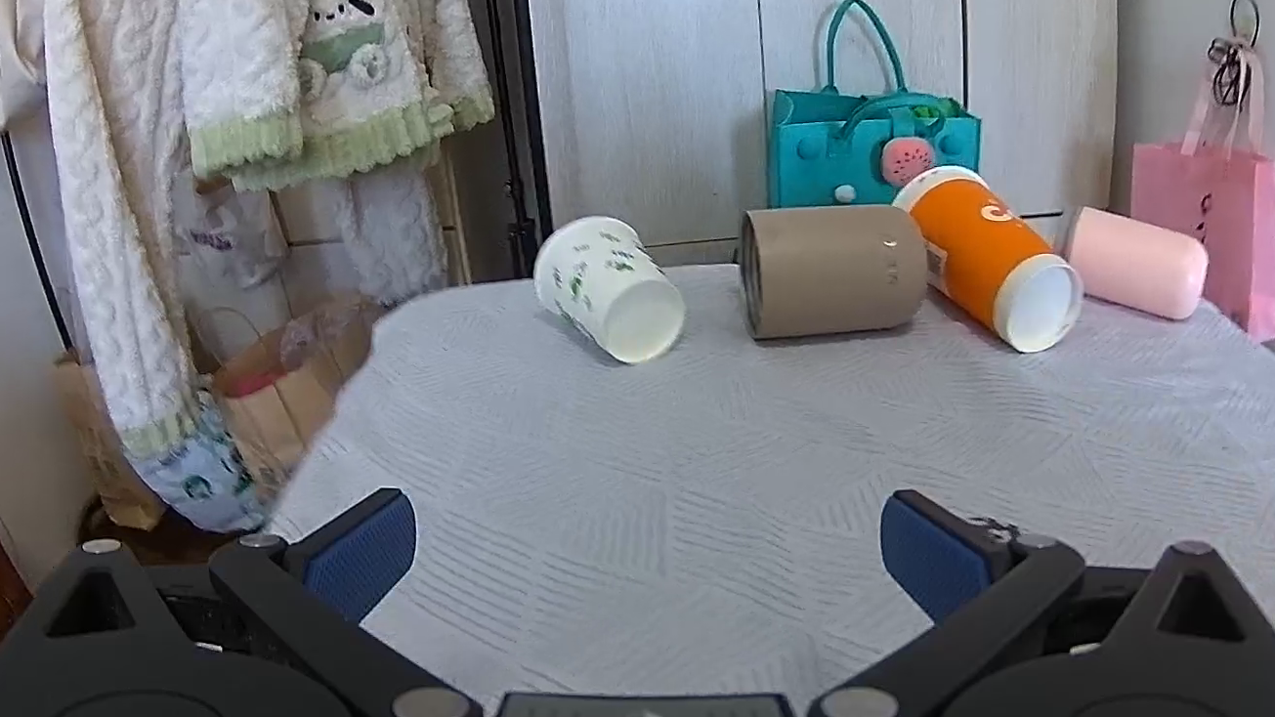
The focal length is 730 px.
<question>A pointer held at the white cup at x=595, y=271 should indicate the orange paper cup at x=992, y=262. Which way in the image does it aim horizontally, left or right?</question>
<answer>right</answer>
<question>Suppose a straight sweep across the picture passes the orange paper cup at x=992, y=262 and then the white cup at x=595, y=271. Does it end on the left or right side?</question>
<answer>left</answer>
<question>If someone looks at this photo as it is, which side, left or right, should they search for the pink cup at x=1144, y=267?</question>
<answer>right</answer>
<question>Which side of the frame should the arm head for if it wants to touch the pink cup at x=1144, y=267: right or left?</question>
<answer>right</answer>
